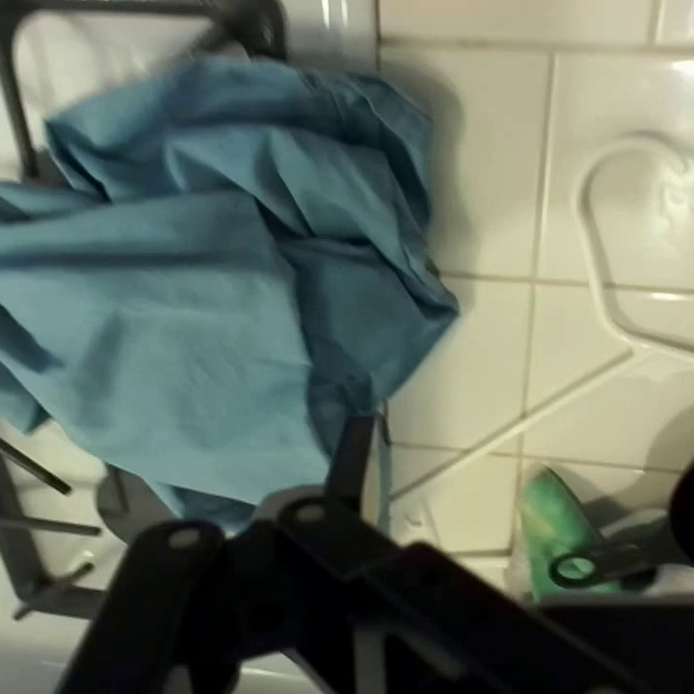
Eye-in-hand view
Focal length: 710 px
### Estimate depth: the blue cloth.
(a) 13.8 cm (b) 21.0 cm (c) 9.1 cm (d) 31.9 cm
d

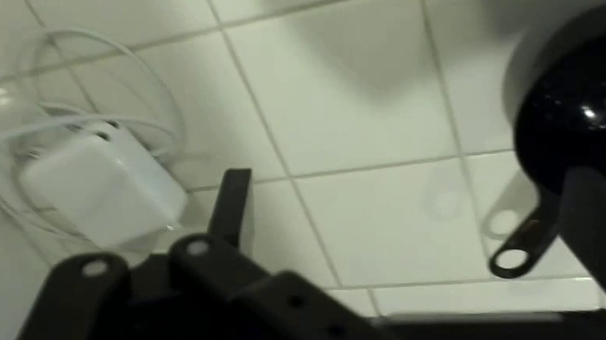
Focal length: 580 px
### Estimate depth: the white charger.
(a) 51.4 cm (b) 36.4 cm
b

